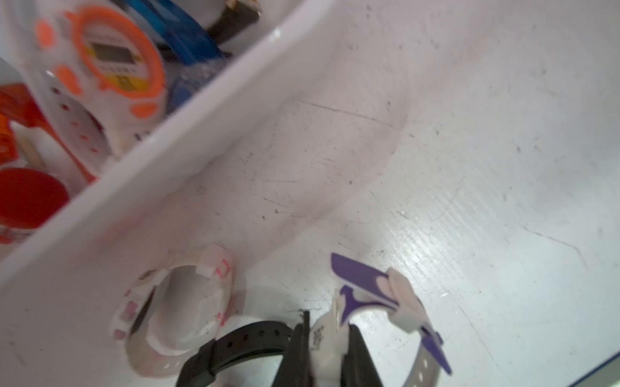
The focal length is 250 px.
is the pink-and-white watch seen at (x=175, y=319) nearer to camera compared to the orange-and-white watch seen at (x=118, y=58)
No.
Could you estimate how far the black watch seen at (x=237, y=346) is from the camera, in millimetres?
Roughly 118 millimetres.
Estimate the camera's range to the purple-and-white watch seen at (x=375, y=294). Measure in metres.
Roughly 0.084 metres.
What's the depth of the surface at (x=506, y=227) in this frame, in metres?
Roughly 0.118 metres.
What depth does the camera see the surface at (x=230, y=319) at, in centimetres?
Roughly 14.3 centimetres.
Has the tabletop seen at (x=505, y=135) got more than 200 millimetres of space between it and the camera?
No.
